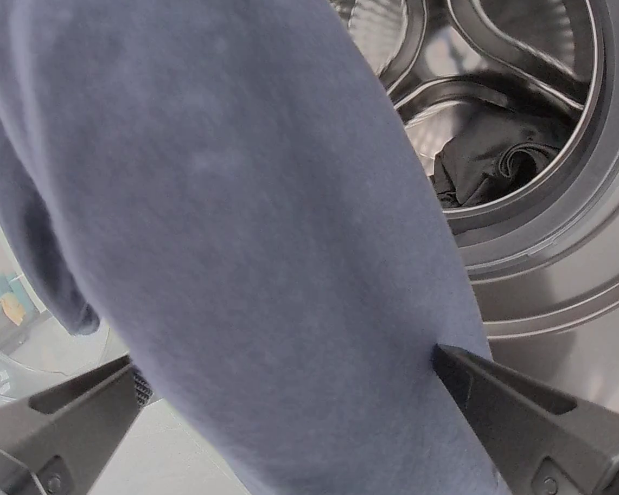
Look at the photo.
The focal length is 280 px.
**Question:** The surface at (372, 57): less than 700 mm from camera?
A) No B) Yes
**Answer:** B

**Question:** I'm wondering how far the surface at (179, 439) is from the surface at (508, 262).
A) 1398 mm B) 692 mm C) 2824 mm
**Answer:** B

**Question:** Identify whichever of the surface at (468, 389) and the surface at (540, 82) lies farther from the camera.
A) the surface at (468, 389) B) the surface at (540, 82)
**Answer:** B

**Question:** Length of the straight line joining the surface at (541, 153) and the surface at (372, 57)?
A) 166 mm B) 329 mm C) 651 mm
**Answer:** B

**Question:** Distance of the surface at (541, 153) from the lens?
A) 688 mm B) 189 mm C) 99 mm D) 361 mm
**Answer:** B

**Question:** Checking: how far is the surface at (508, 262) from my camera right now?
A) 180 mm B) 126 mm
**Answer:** A

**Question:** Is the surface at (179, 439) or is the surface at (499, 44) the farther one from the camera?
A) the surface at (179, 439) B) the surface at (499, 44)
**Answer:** A

